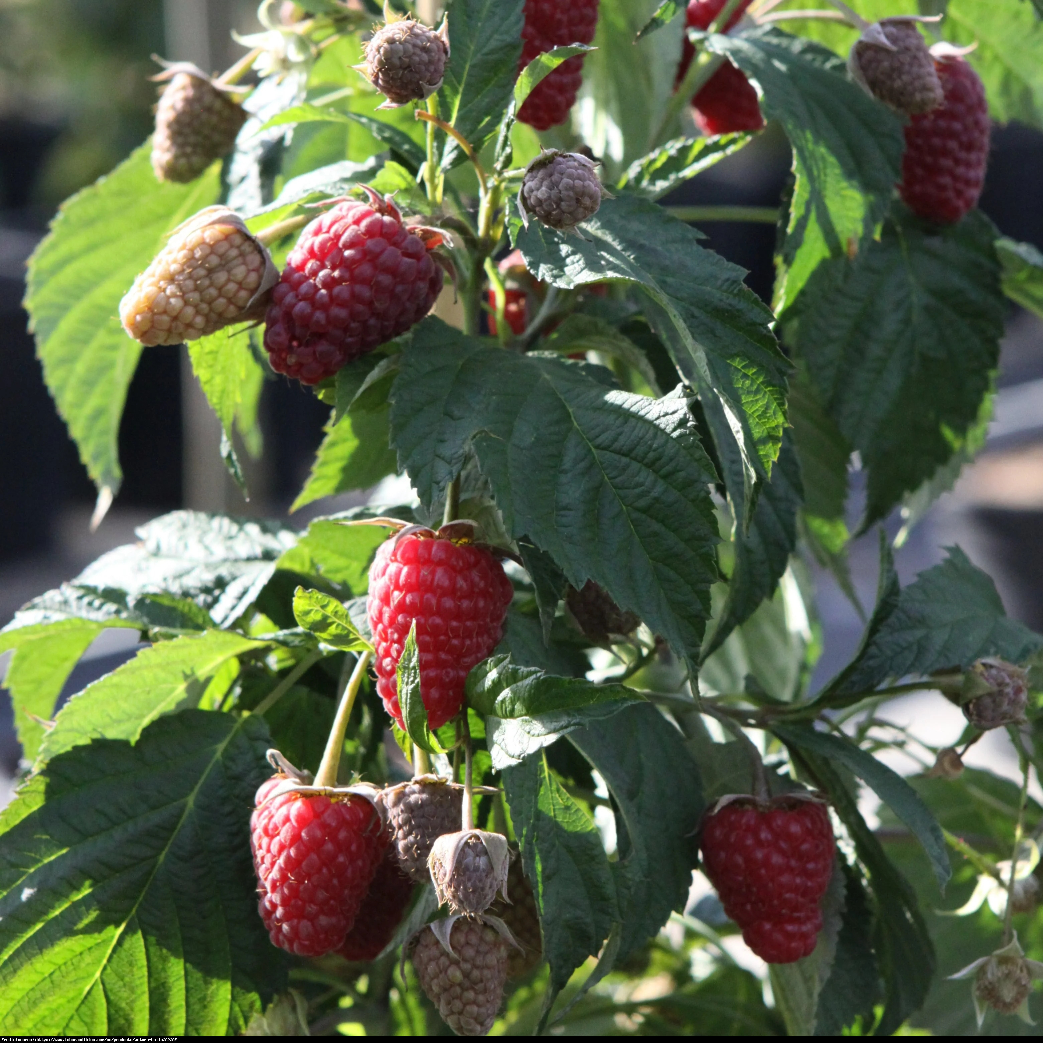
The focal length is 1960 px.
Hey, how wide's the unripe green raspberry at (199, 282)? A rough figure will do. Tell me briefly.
Looks like 14 millimetres.
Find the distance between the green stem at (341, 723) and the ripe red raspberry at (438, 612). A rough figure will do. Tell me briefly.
It's about 29 millimetres.
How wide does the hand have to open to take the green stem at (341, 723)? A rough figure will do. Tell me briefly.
2 millimetres wide.
